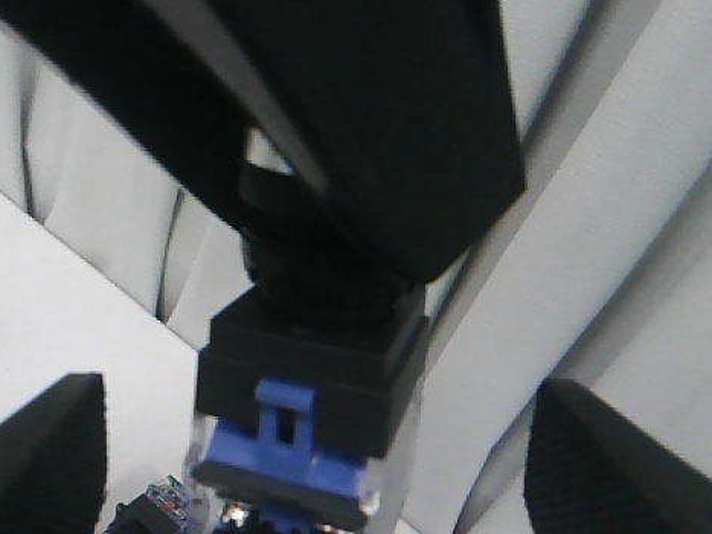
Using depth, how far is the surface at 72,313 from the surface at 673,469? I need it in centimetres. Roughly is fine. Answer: 53
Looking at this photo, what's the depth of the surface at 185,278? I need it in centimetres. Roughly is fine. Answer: 61
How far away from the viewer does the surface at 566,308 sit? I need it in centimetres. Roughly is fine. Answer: 43
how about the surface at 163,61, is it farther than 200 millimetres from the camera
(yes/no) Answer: no
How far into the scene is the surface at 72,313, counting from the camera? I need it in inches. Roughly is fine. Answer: 22
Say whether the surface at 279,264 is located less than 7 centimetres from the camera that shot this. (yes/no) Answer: no
